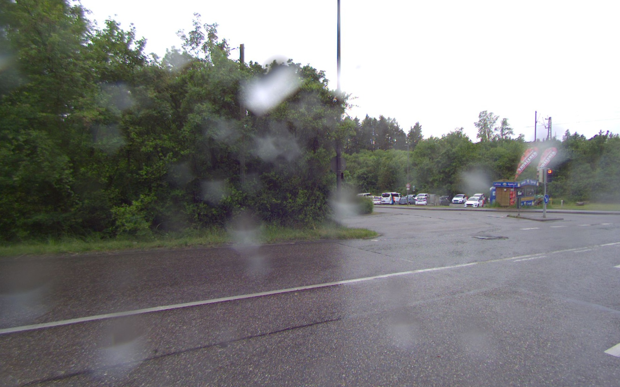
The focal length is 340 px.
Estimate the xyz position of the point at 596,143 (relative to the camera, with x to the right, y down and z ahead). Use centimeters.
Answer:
(4473, -752, 5217)

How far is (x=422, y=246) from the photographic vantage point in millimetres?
9115

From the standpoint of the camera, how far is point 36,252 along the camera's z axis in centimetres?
695

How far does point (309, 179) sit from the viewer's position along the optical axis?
1184cm

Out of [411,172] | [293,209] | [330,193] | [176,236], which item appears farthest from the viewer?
[411,172]

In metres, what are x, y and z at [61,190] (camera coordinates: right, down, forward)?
(-6.21, -0.08, 8.44)

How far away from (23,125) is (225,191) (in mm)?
5405

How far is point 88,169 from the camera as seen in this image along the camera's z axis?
862 centimetres

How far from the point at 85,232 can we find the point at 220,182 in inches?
151

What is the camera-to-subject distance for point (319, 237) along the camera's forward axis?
10.4 metres

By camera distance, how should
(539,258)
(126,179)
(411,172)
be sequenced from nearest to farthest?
(539,258)
(126,179)
(411,172)

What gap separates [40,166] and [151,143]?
3528 mm

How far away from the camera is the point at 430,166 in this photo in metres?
67.4

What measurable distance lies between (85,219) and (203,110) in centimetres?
461

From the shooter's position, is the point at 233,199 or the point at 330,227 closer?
the point at 233,199

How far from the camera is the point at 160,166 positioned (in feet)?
30.2

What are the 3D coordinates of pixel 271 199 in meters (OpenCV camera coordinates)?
(-1.26, 0.19, 10.99)

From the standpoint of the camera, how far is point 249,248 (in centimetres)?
1033

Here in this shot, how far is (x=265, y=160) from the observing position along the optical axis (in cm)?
1168

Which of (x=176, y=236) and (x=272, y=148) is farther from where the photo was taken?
(x=272, y=148)

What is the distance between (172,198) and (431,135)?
7515cm

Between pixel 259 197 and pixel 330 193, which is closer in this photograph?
pixel 259 197

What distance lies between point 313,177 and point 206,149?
12.8 ft
